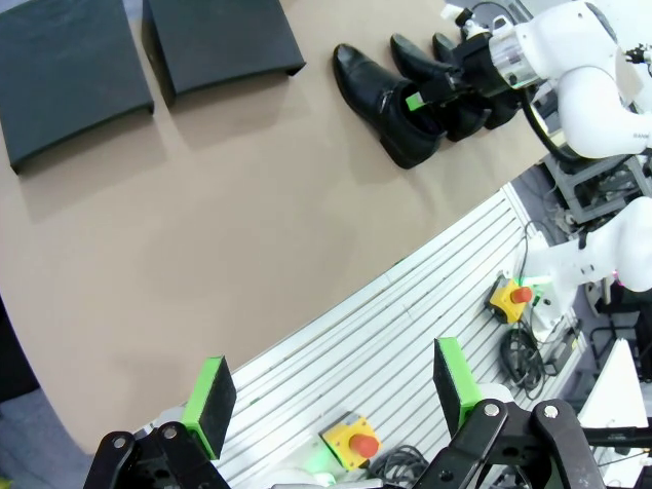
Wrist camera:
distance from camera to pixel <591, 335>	221 cm
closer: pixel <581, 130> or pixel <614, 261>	pixel <581, 130>
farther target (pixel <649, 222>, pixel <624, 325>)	pixel <624, 325>
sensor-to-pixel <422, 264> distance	78 cm
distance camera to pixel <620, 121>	35 cm
